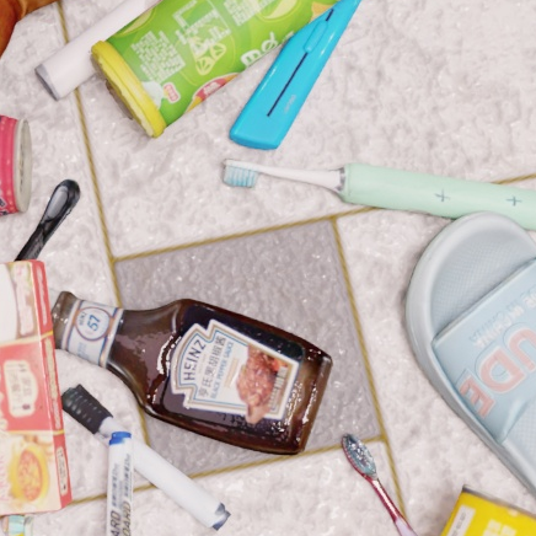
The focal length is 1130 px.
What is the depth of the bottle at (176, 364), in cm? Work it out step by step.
Edges: (51, 309), (321, 400)
Actual size across the view ≈ 17.9 cm
Apparent size = √((321 - 51)² + (400 - 309)²) = 285 px
Depth = focal length × actual size / apparent size = 1130 × 17.9 / 285 = 71.0 cm
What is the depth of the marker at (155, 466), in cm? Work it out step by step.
Edges: (63, 392), (223, 525)
Actual size across the view ≈ 13.1 cm
Apparent size = √((223 - 63)² + (525 - 392)²) = 208 px
Depth = focal length × actual size / apparent size = 1130 × 13.1 / 208 = 71.2 cm
